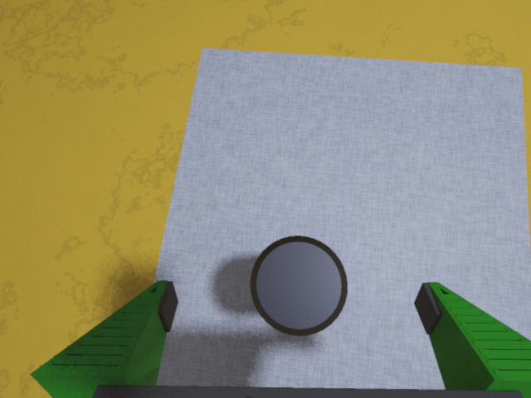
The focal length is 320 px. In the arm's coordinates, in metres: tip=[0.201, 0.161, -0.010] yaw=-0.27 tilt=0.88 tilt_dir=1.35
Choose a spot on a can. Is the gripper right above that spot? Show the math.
Can: at (299, 285)
Going straight down, the gripper lands at: (295, 289)
Error right in the image ~ 0.003 m
Error up in the image ~ 0.002 m
Image right, in the arm's axes = (cos(yaw), sin(yaw)) = (cos(-0.27), sin(-0.27)) = (0.964, -0.267)
Image up, in the arm's axes = (-sin(yaw), cos(yaw)) = (0.267, 0.964)
Move = error right * image right + error up * image up = 0.003 * (0.964, -0.267) + 0.002 * (0.267, 0.964) = (0.003, 0.001) m
New position = tip + move = (0.201, 0.161) + (0.003, 0.001) = (0.204, 0.162) m
Length of the move = sqrt(0.003**2 + 0.001**2) = 0.003 m
Lined up (within 0.02 m)? 0.003 < 0.02, so yes
